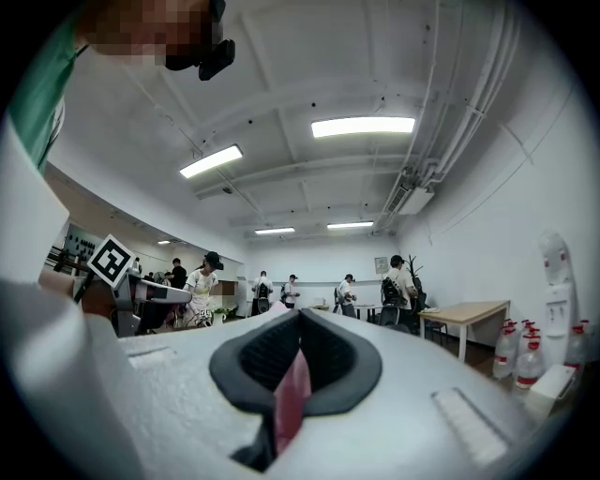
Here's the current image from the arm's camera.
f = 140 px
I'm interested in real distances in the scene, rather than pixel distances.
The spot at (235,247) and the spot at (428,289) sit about 644.3 centimetres from each other.
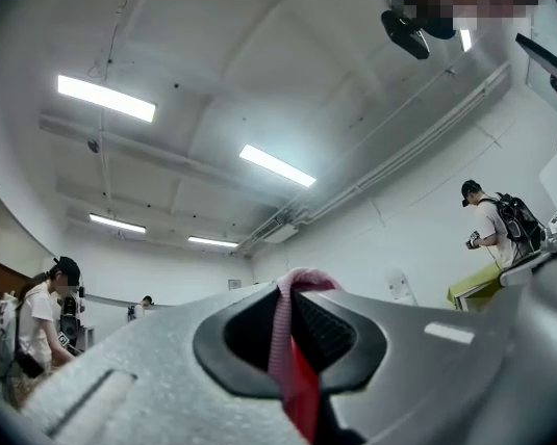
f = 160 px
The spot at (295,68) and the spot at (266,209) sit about 322.1 centimetres from each other.
